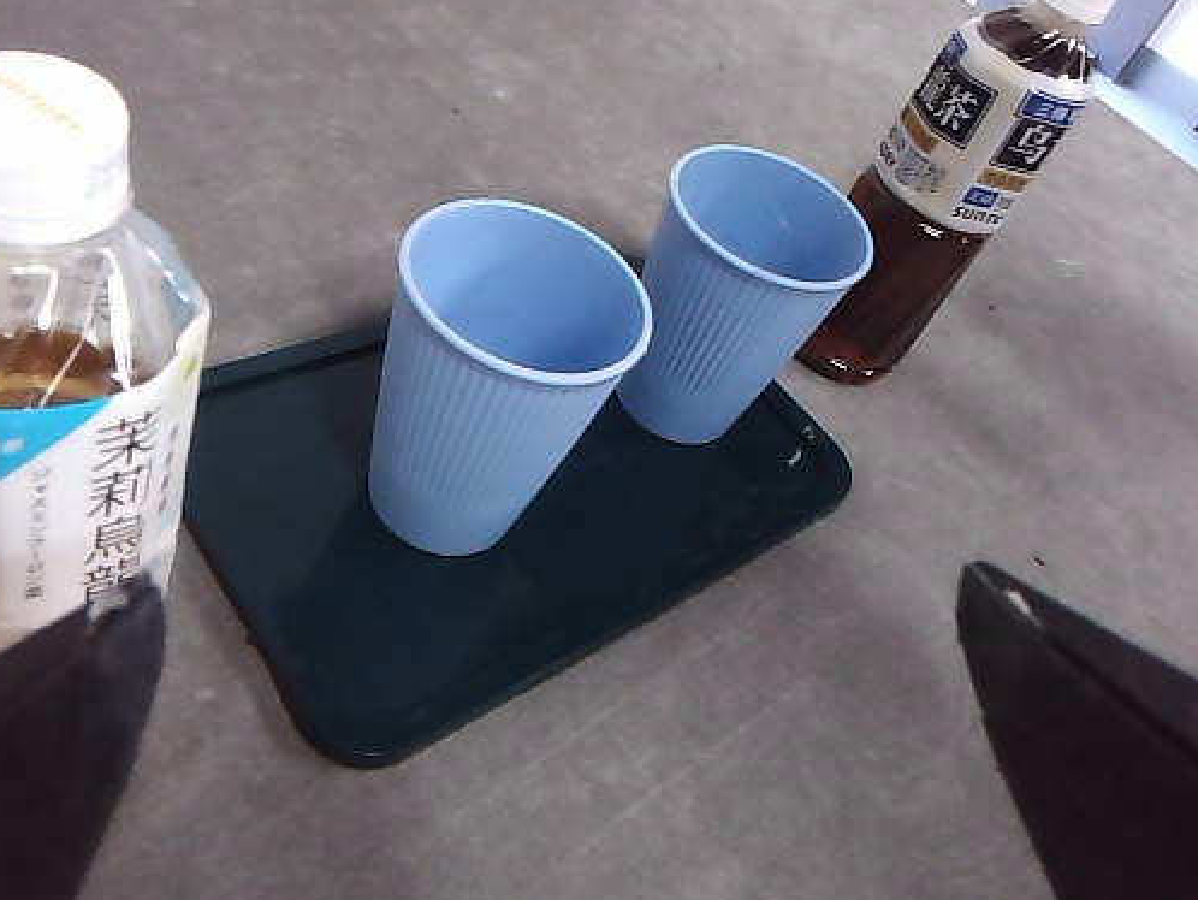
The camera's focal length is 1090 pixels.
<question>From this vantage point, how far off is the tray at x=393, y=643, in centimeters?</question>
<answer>36.2 cm</answer>
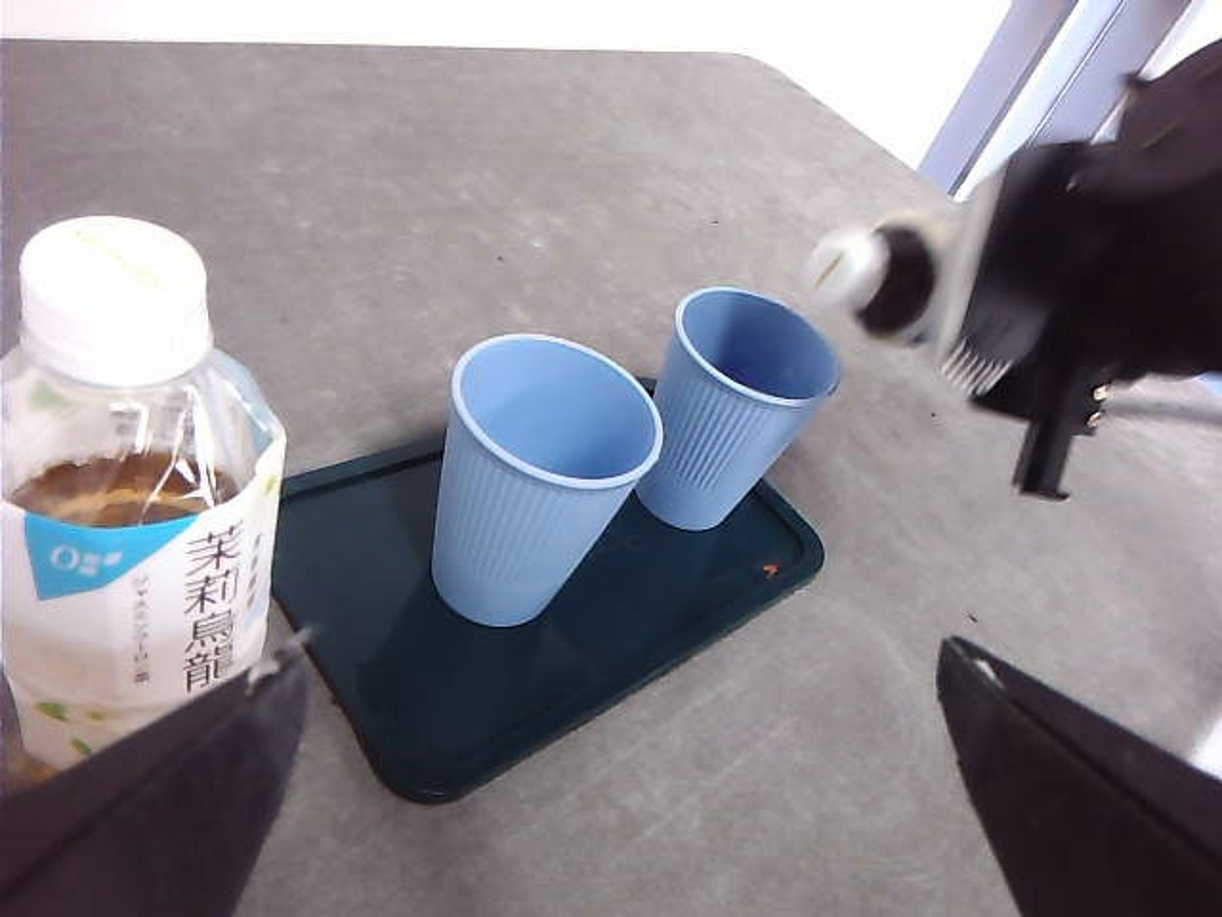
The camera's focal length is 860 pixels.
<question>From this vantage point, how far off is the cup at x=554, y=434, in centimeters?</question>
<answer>37.8 cm</answer>
